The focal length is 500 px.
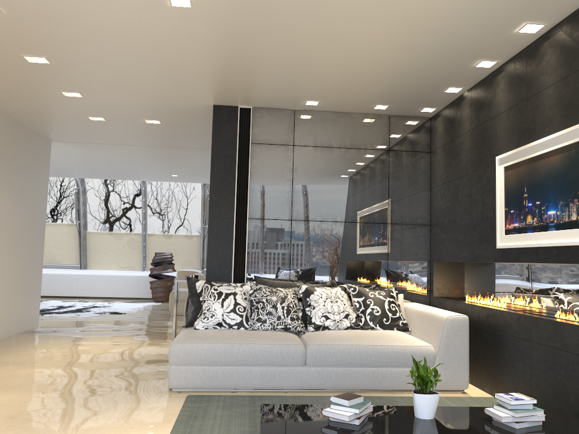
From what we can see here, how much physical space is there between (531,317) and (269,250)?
2.84 metres

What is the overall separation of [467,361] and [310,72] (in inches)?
118

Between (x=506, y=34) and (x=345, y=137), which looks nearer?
(x=506, y=34)

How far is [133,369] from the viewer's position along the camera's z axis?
500 cm

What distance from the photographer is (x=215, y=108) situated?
5.81m

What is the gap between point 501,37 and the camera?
3.89m

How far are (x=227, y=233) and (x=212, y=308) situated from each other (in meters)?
1.15

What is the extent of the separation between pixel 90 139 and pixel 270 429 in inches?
246

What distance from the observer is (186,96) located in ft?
18.2

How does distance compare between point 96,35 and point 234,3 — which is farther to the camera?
point 96,35

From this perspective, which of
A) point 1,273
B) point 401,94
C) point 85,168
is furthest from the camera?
point 85,168

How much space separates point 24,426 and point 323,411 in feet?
6.47

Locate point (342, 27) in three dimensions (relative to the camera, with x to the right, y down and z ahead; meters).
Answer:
(0.40, -1.44, 3.80)

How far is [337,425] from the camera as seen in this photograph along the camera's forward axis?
2.87m

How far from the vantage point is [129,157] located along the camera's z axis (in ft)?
29.9

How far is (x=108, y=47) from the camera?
4.29 metres

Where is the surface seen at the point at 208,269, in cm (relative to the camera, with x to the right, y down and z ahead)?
(-91, 59, 565)

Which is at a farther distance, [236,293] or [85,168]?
[85,168]

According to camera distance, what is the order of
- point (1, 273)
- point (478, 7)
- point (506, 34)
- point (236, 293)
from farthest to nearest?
point (1, 273)
point (236, 293)
point (506, 34)
point (478, 7)

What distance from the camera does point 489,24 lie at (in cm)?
368

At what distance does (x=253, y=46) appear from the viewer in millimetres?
4179

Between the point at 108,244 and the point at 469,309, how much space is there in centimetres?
1060

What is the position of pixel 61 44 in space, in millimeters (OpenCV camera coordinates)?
(-1937, -1465, 4267)
